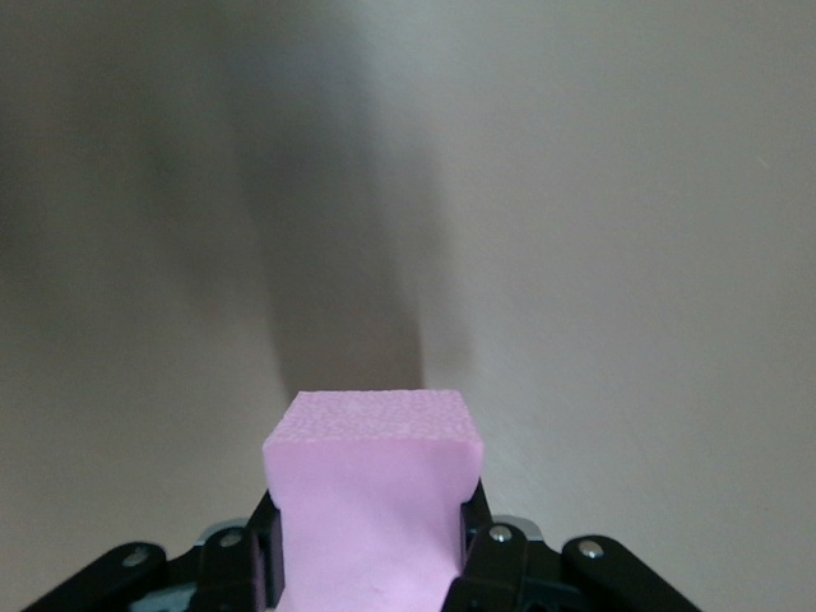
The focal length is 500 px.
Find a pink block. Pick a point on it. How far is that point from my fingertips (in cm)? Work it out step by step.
Where the fingertips would meet: at (378, 487), depth ≈ 16.4 cm
Pink block: at (372, 471), depth ≈ 13.1 cm
Forward = object depth − fingertip depth = 13.1 − 16.4 = -3.3 cm
Right of the fingertips ≈ 0.1 cm
Down from the fingertips ≈ -1.6 cm
Straight-line distance = √(forward² + right² + down²) = √((-3.3)² + 0.1² + (-1.6)²) = 3.7 cm
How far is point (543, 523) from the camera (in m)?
0.248
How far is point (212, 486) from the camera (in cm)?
24.3
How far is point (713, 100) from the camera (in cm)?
24.2
